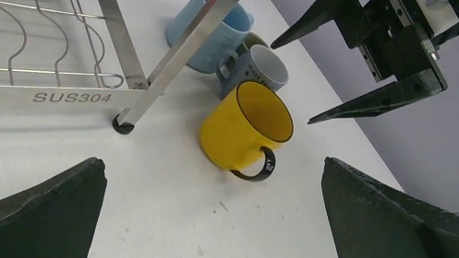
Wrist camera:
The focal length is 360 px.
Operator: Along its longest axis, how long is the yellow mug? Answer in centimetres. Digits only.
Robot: 11.5
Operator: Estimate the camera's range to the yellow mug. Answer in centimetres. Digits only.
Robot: 39.4
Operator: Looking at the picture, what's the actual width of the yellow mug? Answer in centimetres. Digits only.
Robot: 8.1
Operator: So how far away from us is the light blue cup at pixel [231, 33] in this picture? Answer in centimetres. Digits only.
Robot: 49.4
